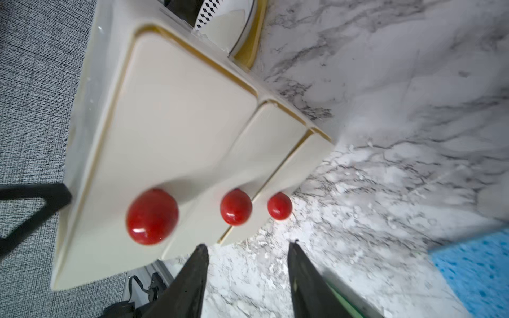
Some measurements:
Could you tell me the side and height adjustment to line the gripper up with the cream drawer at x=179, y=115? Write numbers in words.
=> left four centimetres, then up six centimetres
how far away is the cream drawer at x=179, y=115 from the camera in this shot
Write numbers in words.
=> nine centimetres
